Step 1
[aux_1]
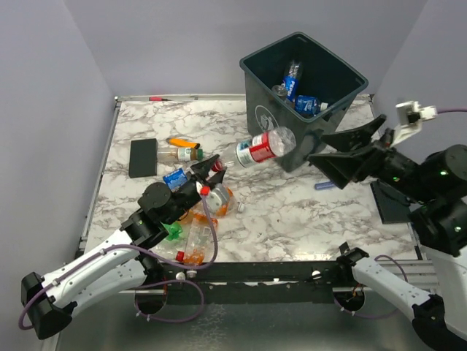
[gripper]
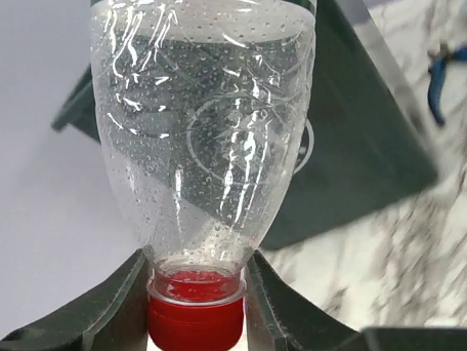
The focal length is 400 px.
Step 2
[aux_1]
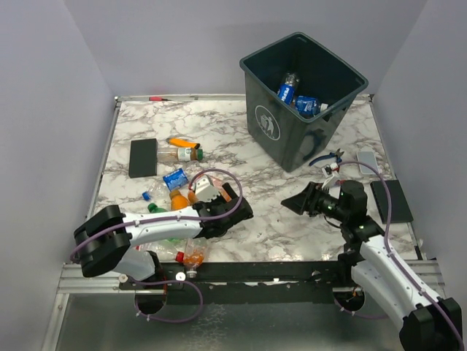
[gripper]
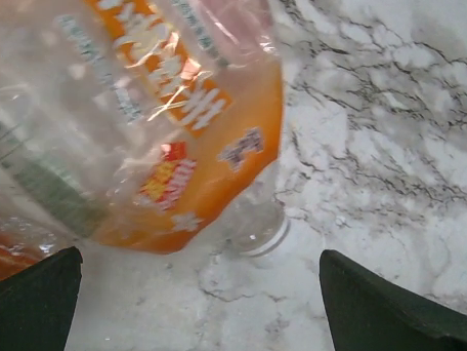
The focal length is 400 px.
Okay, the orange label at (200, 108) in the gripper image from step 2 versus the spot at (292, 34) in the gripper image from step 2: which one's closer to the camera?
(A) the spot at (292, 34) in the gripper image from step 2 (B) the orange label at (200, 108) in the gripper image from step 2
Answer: B
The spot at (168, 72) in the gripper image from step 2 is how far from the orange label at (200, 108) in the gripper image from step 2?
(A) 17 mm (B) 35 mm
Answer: A
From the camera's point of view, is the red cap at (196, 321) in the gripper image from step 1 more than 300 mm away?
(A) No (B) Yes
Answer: A
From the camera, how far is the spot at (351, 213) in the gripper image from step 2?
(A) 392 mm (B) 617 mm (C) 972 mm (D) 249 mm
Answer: D
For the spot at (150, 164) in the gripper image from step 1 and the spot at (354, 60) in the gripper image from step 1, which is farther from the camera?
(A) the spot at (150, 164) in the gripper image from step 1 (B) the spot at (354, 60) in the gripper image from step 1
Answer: B
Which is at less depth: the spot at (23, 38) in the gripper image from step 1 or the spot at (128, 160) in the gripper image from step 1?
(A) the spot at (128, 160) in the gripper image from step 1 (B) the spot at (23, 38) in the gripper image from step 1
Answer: A
